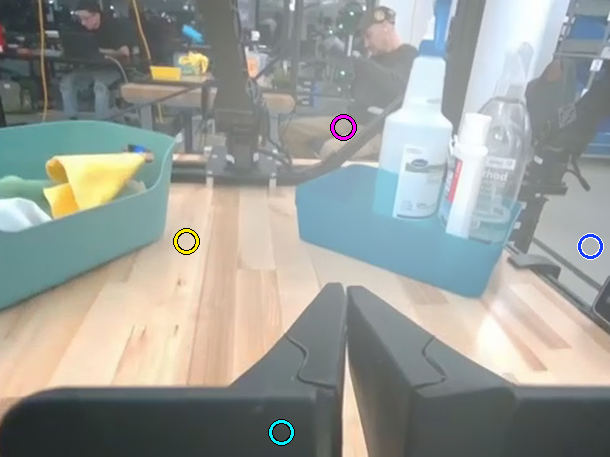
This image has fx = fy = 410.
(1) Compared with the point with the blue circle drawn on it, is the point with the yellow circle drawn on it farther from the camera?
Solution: no
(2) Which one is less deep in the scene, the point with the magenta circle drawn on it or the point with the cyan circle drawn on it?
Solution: the point with the cyan circle drawn on it
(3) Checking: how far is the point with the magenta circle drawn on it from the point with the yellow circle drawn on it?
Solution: 221.3 cm
